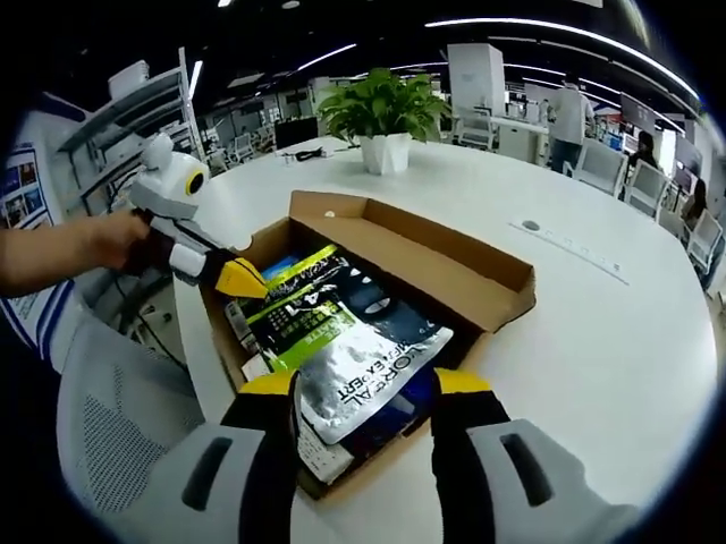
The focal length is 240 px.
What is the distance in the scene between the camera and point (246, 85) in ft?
14.808

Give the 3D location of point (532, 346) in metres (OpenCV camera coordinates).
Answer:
(0.192, 0.089, 0.212)

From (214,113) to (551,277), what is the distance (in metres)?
7.322

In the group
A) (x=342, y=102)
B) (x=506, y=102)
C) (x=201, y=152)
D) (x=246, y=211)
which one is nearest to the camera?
(x=342, y=102)

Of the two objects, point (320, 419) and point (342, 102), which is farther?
point (342, 102)

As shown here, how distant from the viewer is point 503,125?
2183 millimetres

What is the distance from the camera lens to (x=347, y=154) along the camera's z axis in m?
0.971

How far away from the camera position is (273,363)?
0.165 m

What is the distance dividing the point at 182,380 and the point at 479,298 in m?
0.371

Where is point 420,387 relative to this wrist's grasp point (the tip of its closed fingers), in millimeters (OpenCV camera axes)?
(27, 26, 19)

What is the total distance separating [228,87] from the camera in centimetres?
426.3

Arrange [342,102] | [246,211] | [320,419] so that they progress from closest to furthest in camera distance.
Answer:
[320,419], [342,102], [246,211]

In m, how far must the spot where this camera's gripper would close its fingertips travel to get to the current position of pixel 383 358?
0.033

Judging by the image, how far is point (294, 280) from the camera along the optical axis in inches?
8.71

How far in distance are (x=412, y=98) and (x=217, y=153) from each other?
217.82 inches

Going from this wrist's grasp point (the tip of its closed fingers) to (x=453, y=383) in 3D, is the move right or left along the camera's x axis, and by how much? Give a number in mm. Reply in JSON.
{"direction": "right", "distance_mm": 24}

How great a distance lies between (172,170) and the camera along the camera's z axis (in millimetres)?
154

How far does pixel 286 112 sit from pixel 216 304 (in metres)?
7.149

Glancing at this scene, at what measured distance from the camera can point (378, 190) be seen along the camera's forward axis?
585mm

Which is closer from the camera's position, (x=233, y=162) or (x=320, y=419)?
(x=320, y=419)

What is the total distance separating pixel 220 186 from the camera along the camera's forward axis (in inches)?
39.39

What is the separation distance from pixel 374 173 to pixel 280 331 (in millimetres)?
626

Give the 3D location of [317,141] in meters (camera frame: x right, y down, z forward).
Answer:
(-0.331, -0.899, 1.496)

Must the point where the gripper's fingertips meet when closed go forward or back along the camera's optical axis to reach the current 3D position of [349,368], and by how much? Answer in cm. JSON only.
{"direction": "forward", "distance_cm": 2.8}

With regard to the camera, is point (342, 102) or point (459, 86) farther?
point (459, 86)

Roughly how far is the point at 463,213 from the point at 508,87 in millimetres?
6665

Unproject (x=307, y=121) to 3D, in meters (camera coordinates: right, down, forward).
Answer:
(-0.662, -1.732, 2.391)
